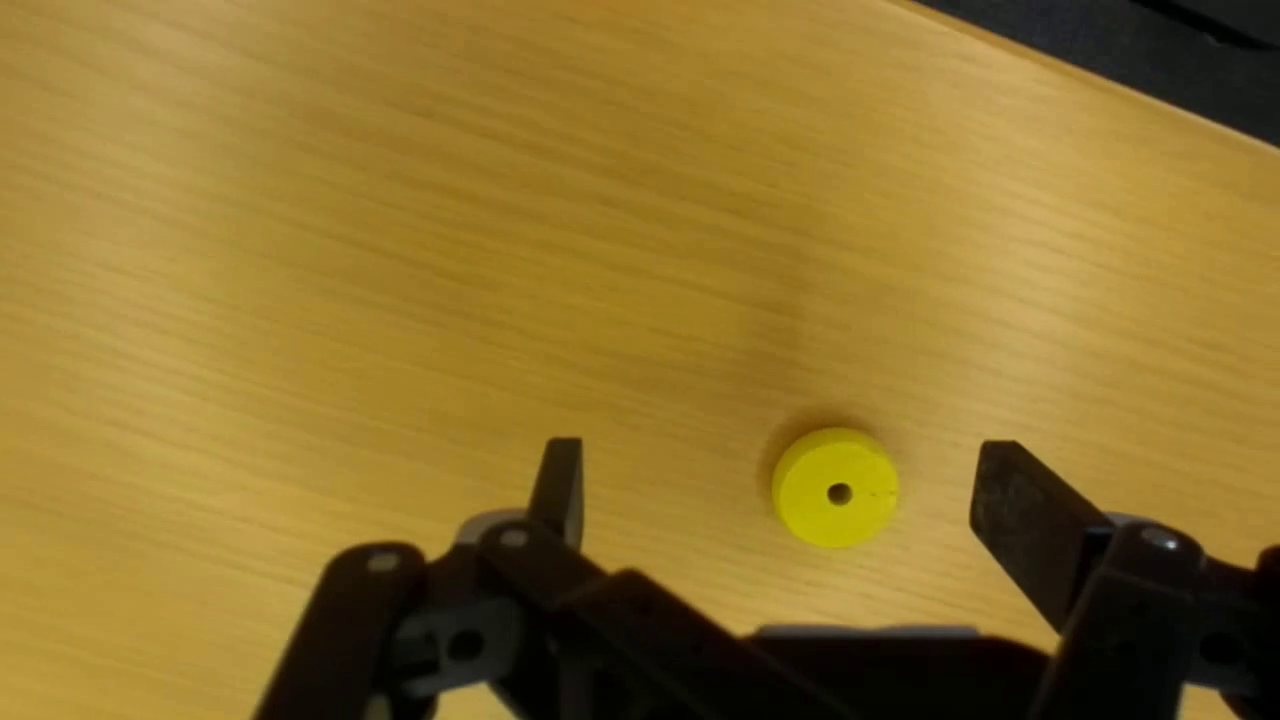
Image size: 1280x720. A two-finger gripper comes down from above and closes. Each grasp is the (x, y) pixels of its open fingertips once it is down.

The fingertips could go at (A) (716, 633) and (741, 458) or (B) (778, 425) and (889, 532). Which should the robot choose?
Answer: B

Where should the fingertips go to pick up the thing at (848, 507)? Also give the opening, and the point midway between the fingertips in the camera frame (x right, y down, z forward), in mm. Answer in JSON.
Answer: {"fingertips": [[742, 519], [922, 439]], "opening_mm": 59, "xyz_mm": [57, 36, 224]}

